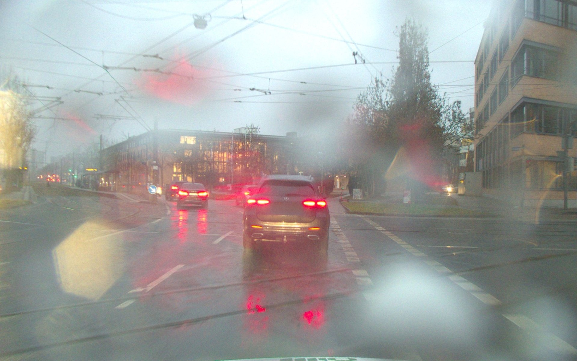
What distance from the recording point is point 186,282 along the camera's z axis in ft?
24.0

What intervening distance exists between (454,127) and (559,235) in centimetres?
1747

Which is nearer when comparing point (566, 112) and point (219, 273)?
point (219, 273)

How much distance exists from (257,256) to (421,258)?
324 cm

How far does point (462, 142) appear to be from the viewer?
94.4ft

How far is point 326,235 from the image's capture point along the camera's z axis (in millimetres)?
9554

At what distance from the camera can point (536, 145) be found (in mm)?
31524

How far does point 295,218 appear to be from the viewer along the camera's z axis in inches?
377

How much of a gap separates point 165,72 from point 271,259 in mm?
11704

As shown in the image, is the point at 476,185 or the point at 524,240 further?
the point at 476,185

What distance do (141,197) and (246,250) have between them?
26.9 meters

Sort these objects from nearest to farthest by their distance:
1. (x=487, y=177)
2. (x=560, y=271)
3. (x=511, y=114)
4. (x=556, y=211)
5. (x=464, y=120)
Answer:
1. (x=560, y=271)
2. (x=556, y=211)
3. (x=464, y=120)
4. (x=511, y=114)
5. (x=487, y=177)

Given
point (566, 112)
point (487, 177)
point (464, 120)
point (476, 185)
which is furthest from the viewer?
point (476, 185)

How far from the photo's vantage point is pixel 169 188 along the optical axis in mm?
35057

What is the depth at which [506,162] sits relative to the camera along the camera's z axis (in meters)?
39.8

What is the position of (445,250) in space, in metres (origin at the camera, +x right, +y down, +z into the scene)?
(3.40, 1.55, 10.82)

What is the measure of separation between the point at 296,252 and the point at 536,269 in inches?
170

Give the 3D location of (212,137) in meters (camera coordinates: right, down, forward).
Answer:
(-10.94, -5.12, 65.45)

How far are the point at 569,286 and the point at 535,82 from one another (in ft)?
92.2

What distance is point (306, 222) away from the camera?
957cm

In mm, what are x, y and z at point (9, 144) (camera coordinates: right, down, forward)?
(-15597, -1736, 26640)

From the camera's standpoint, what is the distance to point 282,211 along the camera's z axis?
9594 mm

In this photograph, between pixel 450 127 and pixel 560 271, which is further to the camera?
pixel 450 127
